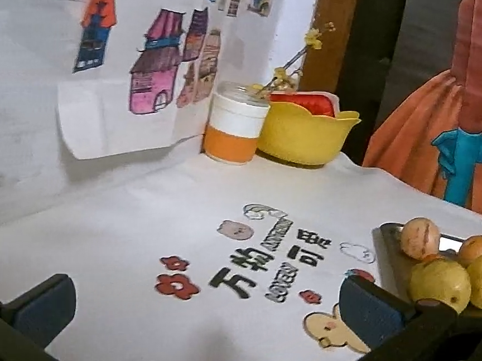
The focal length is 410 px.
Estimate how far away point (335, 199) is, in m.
0.559
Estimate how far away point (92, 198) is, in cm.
38.2
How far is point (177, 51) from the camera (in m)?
0.437
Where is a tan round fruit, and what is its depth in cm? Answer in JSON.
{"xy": [419, 238], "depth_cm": 40.8}
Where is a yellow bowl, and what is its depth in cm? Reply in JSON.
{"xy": [294, 135], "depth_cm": 63.1}
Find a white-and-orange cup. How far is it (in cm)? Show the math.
Position in the image: (239, 112)
Edge pixels: (210, 116), (260, 132)
Size in pixels = √((260 − 210)² + (132 − 116)²) = 52 px
Real size ≈ 7.6 cm
Distance = focal length × real size / size in pixels = 410 × 7.6 / 52 = 59.9 cm
